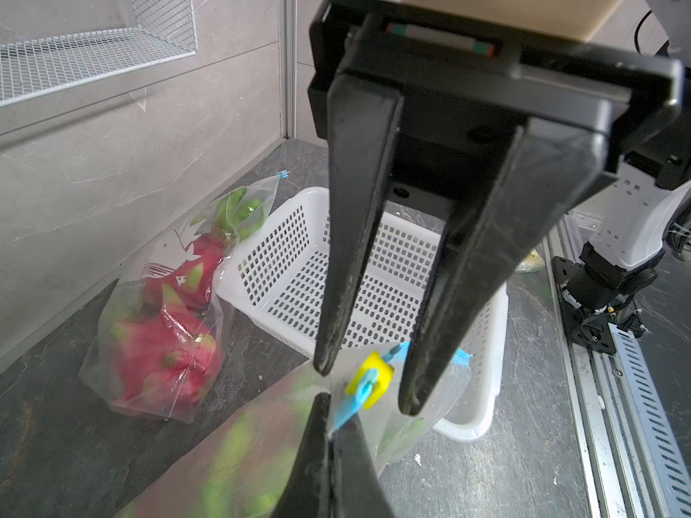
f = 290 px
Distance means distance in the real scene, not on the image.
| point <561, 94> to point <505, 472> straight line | 429 mm |
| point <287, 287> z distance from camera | 492 mm |
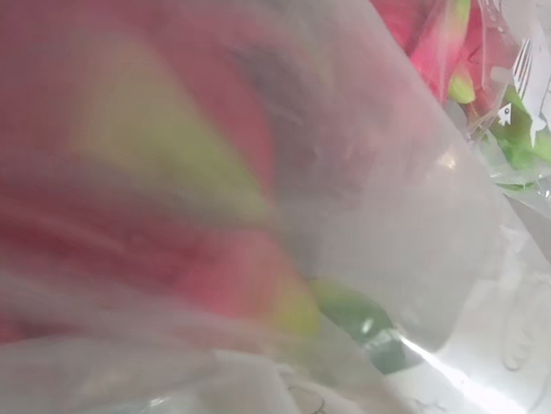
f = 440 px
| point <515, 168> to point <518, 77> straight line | 78 mm |
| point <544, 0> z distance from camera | 464 mm |
